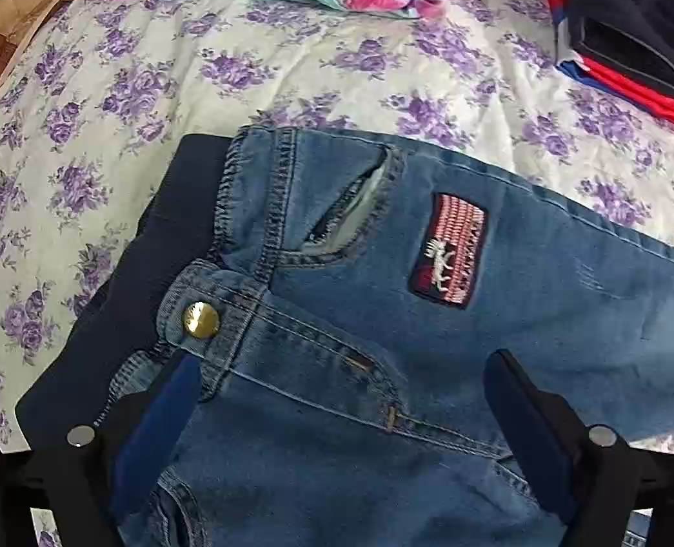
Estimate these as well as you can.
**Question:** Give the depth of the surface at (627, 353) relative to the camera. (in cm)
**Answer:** 19.3

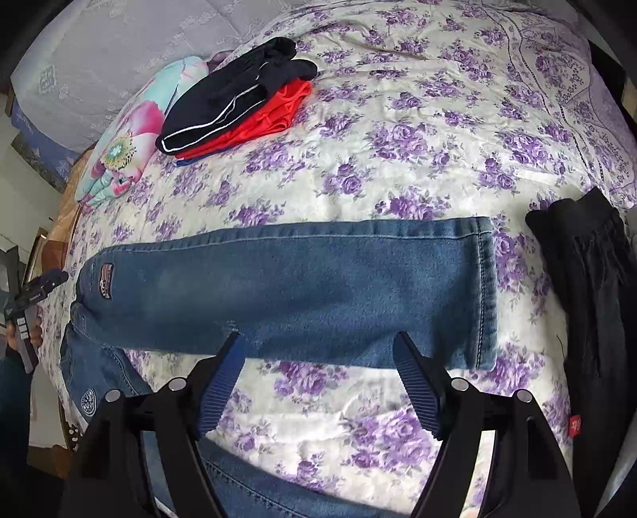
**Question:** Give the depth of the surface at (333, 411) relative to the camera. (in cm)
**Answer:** 16.3

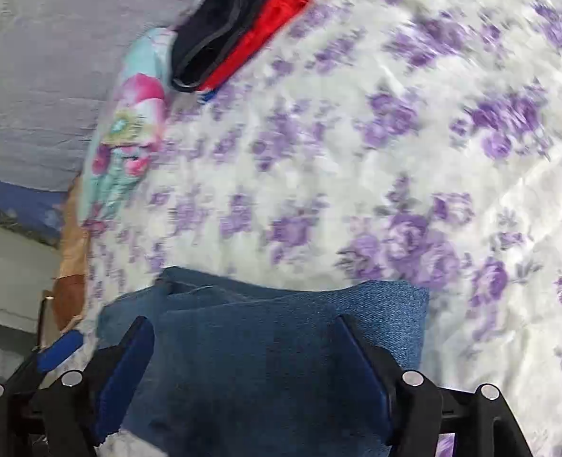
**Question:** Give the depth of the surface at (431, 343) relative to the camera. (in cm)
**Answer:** 11.6

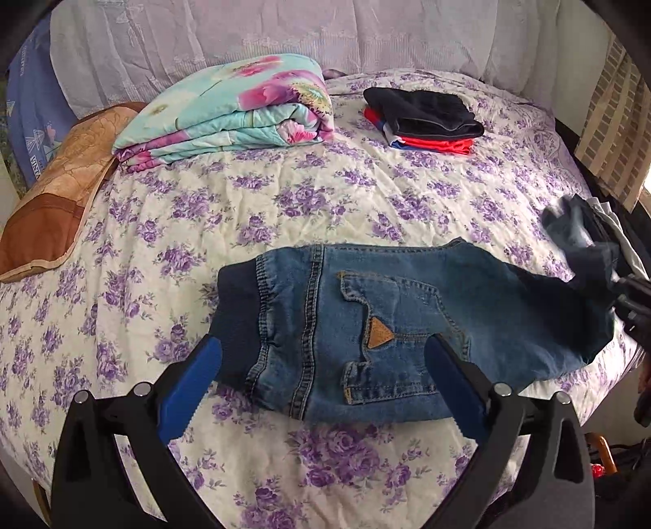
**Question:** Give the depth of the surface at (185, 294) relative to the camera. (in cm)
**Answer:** 22.8

